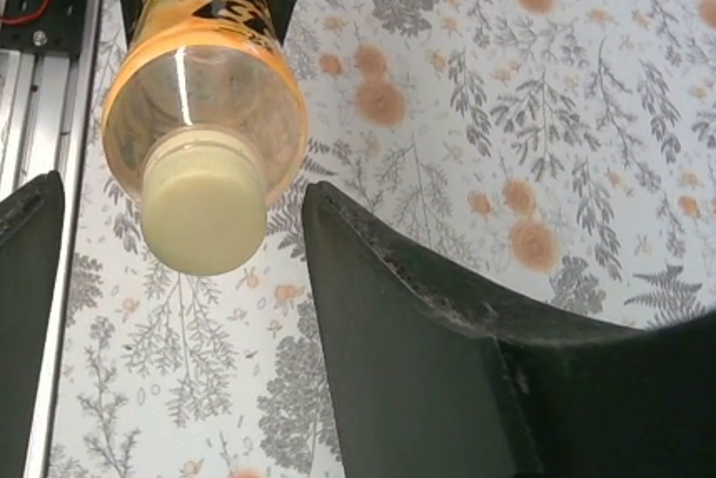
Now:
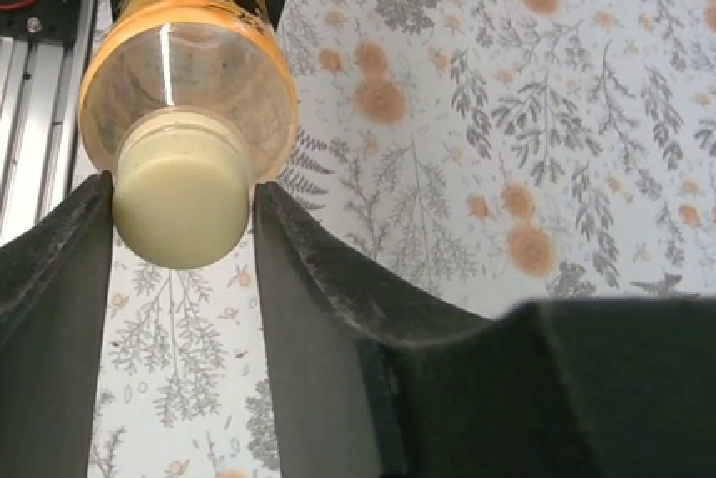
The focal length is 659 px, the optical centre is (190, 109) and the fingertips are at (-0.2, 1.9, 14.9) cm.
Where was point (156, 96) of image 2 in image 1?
[170, 113]
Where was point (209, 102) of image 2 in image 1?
[221, 117]
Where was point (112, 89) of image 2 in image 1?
[129, 108]
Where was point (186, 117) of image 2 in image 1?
[204, 135]
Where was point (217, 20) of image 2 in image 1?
[229, 42]
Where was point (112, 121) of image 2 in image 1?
[131, 138]
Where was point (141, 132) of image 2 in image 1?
[162, 150]
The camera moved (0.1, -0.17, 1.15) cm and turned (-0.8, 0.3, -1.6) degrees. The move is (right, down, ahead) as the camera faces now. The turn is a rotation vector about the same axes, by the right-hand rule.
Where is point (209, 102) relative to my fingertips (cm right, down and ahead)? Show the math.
Match in image 1: (221, 117)
Lens distortion: small
Corrected for the turn = (221, 117) rotated by (0.8, -0.3, 1.6) degrees = (217, 109)
Disparity in x = 217 - 209 = 8 px, too small to triangulate
Estimated depth ≈ 17.1 cm
Right of the camera = (x - centre x) · depth / focal length = (209 - 190) · 17.1 / 659 = 0.5 cm
Down from the camera = (y - centre y) · depth / focal length = (102 - 109) · 17.1 / 659 = -0.2 cm
From the fingertips = (right, down, depth) - fingertips = (0.5, -0.2, 17.1) - (-0.2, 1.9, 14.9) = (0.7, -2.1, 2.2) cm
Between the fingers? no
